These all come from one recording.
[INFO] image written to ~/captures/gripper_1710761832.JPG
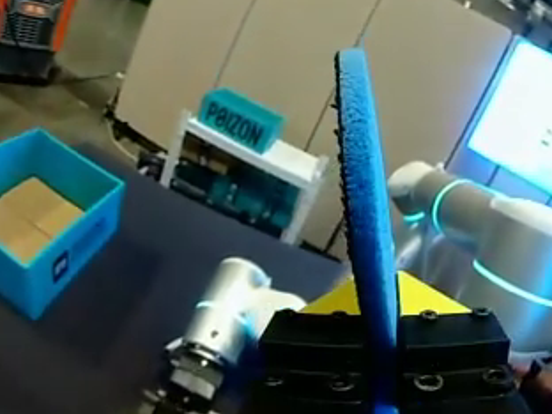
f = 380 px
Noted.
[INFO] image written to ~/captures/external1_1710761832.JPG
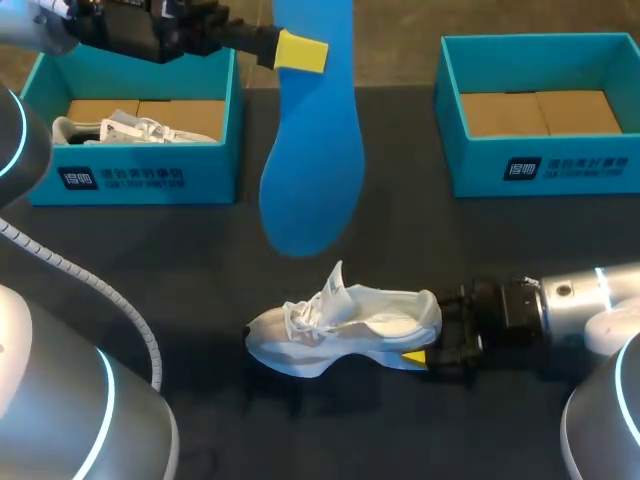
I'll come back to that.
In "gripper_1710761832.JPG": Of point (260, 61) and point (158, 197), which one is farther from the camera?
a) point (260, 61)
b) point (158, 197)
a
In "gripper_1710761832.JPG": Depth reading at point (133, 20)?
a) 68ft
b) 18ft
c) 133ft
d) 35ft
b
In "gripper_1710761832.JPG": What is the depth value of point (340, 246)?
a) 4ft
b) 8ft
b
